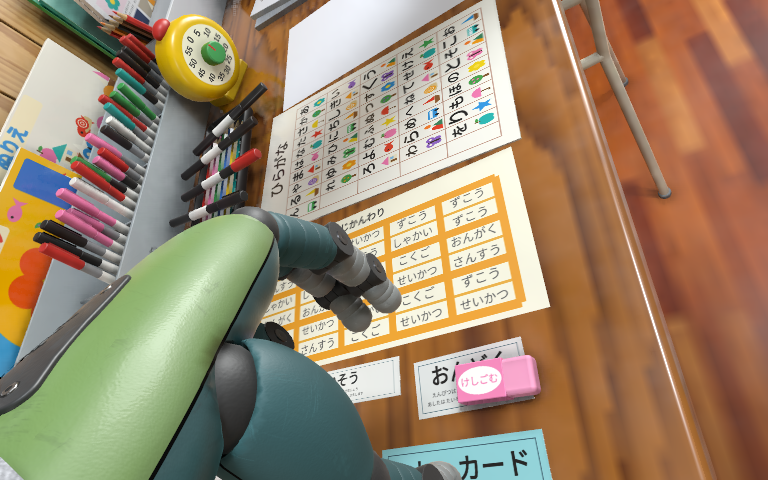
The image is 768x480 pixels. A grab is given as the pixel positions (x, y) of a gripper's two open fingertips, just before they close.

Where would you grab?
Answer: [[495, 344], [505, 421]]

